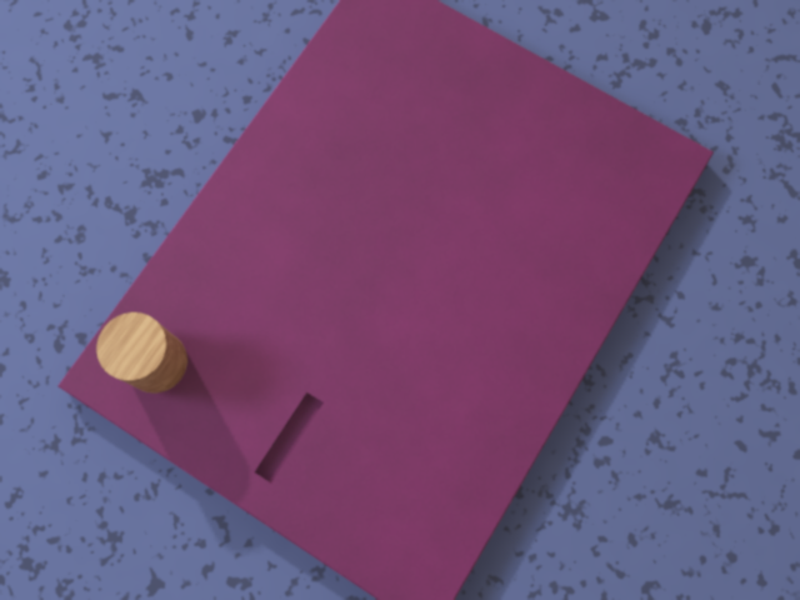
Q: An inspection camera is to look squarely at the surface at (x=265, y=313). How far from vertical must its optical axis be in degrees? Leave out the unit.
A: 0
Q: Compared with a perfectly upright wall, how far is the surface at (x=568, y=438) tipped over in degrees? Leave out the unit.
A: 90
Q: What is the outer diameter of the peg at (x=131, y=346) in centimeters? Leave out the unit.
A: 2
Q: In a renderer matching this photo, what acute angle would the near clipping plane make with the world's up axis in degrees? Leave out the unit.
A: 76
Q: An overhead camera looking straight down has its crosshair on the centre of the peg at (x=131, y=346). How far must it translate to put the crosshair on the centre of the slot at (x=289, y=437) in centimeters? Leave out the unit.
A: 5
